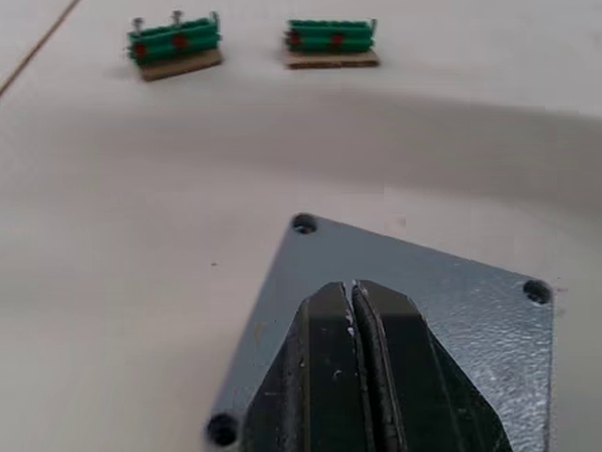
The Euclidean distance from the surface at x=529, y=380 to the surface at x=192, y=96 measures 0.22 m.
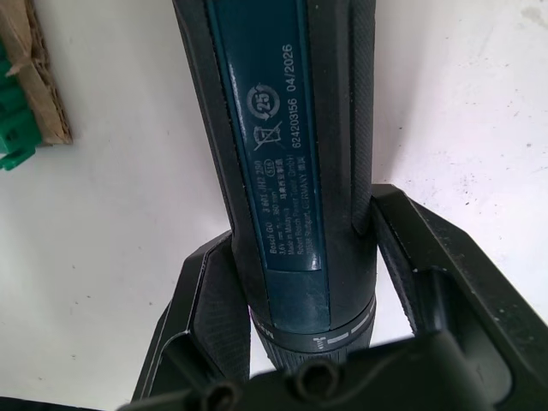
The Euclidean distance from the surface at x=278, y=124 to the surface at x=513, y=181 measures 0.09 m.
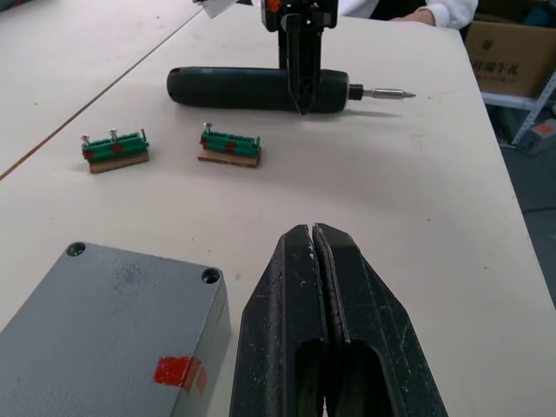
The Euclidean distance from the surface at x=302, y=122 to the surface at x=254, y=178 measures 0.09 m.
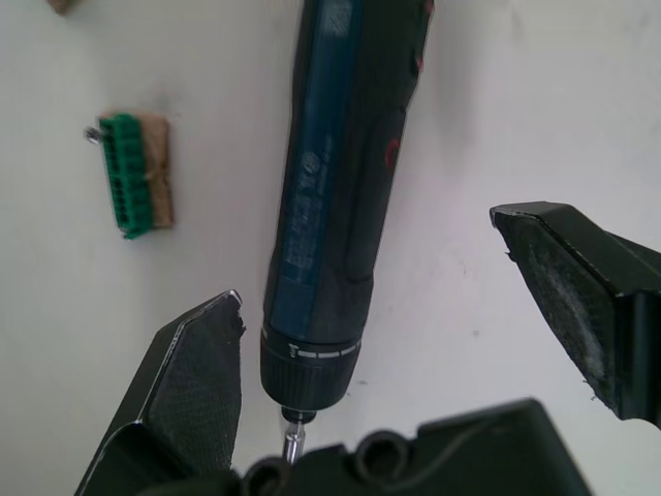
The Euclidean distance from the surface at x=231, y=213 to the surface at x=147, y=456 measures 0.11 m.
